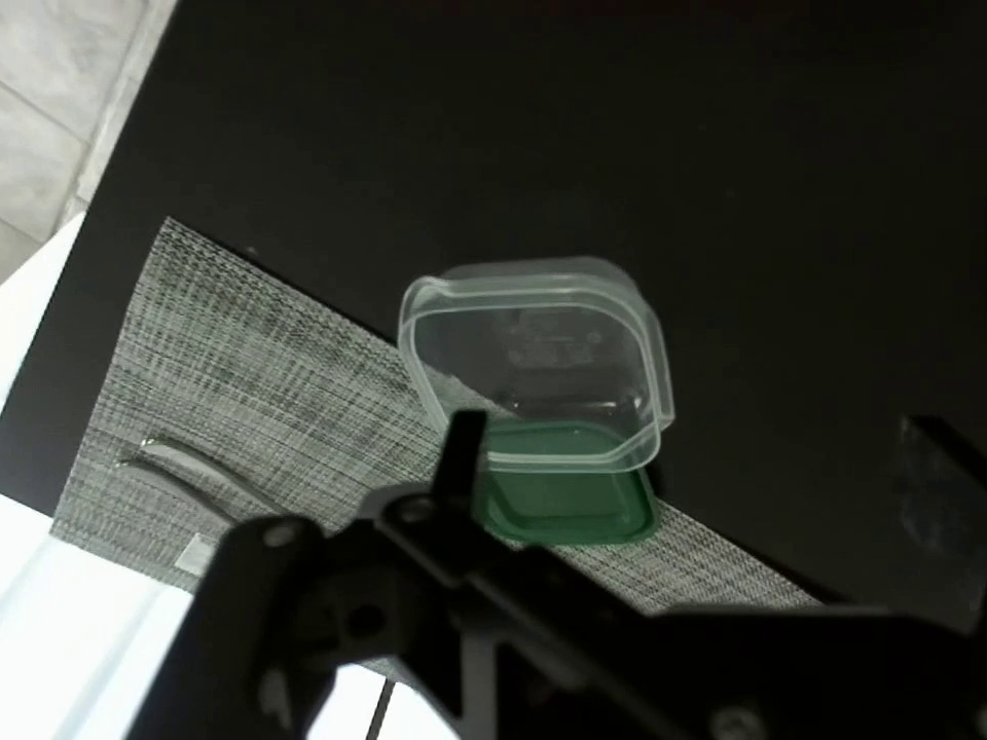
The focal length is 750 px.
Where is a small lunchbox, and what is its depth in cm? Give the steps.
Position in the image: (542, 355)
Endpoints: (411, 376), (668, 360)
Span in the image = √((668 − 411)² + (376 − 360)²) = 257 px
Real span ≈ 10.6 cm
Depth = focal length × real span / span in the image = 750 × 10.6 / 257 = 30.9 cm
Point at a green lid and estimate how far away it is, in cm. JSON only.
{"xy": [562, 510], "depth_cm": 36.6}
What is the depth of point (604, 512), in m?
0.359
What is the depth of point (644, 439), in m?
0.312
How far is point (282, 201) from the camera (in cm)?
26.4
